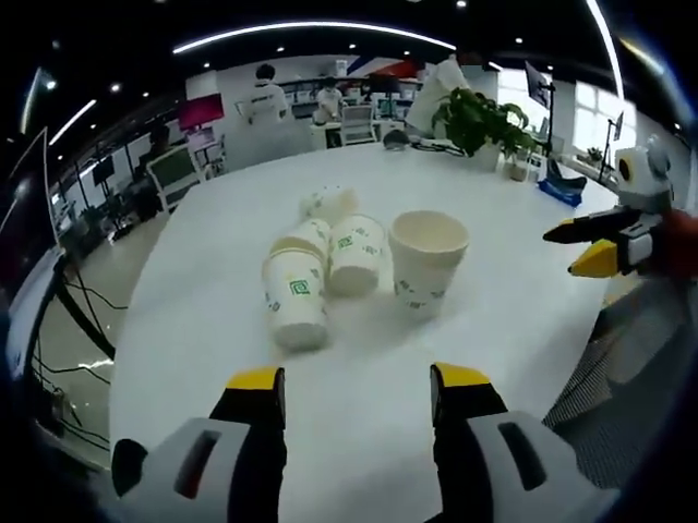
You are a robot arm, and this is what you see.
foreground pick, the tipped cups @ (297, 295) vs the paper cups @ (351, 259): tipped cups
the upright cup end-to-end length (millimetres): 111
shallower of the white table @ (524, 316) and the upright cup: upright cup
